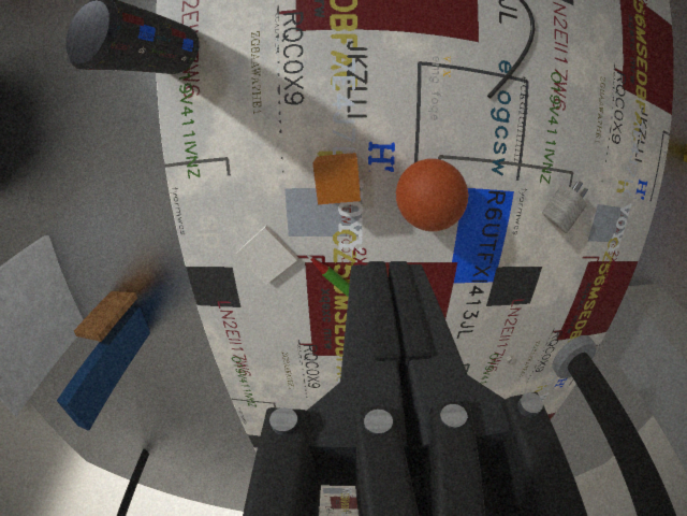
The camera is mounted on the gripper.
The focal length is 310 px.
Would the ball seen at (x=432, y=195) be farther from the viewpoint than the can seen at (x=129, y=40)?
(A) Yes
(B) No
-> A
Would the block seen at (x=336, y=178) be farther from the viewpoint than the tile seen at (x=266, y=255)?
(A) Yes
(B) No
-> B
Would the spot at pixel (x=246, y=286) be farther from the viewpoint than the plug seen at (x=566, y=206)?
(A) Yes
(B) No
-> A
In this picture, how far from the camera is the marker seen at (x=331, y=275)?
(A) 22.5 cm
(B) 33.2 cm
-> B
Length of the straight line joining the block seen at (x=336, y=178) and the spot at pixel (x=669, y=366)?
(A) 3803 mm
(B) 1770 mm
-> B
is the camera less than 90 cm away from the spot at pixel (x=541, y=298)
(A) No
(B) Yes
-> B
